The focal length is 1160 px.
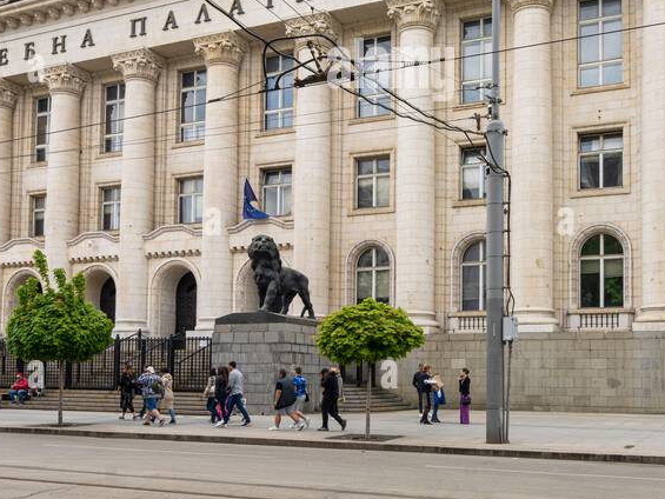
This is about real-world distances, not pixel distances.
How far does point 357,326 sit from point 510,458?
586 cm

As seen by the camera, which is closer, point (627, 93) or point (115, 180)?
point (627, 93)

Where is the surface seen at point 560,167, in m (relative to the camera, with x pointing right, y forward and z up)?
(7.27, 36.52, 2.59)

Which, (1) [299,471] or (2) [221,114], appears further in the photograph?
(2) [221,114]

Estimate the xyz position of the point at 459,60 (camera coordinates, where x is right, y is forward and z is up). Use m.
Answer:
(4.31, 38.81, 6.40)

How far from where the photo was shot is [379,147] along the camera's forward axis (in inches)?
1587

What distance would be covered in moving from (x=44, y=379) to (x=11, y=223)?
1191 cm

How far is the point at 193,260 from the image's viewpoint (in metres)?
44.2

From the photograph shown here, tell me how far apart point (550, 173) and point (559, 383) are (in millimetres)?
6417

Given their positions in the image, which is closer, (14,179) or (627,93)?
(627,93)

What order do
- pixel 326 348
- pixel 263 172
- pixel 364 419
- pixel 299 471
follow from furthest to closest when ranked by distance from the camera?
pixel 263 172
pixel 364 419
pixel 326 348
pixel 299 471

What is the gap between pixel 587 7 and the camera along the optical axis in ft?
120

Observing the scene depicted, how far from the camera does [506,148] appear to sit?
37069 millimetres

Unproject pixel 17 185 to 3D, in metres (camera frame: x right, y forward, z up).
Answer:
(-13.62, 50.86, 2.82)

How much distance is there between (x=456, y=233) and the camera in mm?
38727

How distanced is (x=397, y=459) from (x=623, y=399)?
13.9 metres

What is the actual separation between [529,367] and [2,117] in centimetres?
2697

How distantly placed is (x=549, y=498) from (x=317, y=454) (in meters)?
8.73

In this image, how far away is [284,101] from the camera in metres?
43.0

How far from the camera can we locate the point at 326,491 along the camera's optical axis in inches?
597

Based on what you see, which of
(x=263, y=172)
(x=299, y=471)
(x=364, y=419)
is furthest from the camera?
(x=263, y=172)

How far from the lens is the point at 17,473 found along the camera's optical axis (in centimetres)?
1743

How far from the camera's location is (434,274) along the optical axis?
38471 millimetres
